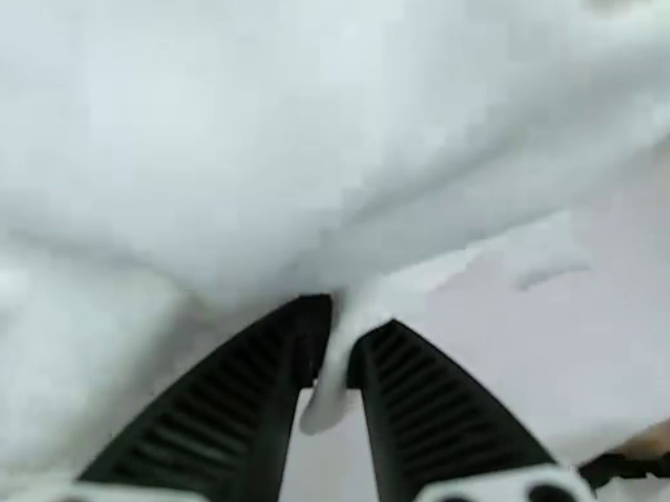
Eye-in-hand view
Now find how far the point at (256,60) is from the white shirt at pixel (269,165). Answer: 2.3 centimetres
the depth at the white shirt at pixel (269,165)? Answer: 13.4 centimetres
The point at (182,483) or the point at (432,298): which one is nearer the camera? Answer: the point at (182,483)
